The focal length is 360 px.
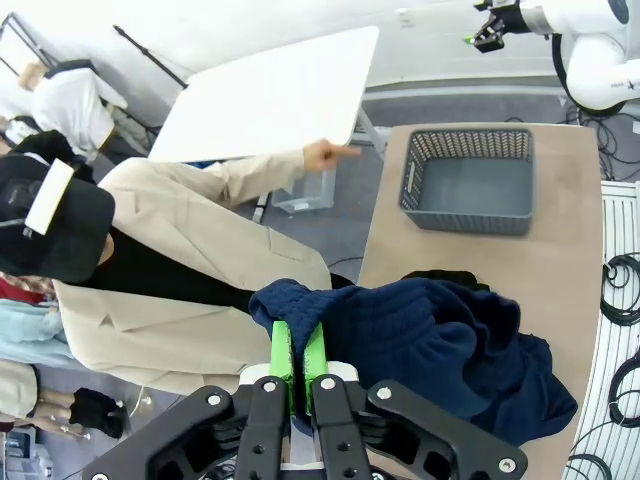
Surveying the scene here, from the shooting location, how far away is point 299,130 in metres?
1.238

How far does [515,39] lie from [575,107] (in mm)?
519

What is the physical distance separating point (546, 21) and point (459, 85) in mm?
1727

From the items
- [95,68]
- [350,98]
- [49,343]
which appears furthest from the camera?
[95,68]

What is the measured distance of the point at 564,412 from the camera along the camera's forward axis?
57.1 centimetres

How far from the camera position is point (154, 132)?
3382 millimetres

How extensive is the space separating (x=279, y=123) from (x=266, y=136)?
0.228 ft

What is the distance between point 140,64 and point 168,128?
1379mm

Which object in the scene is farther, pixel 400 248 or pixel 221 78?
pixel 221 78

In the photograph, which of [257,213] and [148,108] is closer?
[257,213]

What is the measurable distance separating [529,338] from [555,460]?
28.7 cm

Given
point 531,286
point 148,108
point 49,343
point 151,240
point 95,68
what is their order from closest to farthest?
1. point 151,240
2. point 531,286
3. point 49,343
4. point 95,68
5. point 148,108

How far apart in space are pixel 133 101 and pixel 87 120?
2.848 feet

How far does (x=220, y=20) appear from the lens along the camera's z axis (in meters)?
1.953

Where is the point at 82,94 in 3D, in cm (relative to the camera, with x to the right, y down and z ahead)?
(-193.4, -120.8, 232.5)

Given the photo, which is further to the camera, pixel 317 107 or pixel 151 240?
pixel 317 107

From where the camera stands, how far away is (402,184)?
2.659 ft

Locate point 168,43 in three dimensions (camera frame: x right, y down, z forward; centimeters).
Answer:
(-112.9, -148.4, 225.0)

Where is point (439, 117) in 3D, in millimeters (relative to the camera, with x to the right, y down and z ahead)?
(716, -753, 2011)

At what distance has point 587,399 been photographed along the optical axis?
0.650m

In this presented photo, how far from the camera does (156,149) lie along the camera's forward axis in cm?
176.1

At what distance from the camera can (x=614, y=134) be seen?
1415mm

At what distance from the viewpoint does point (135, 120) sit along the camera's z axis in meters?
3.120
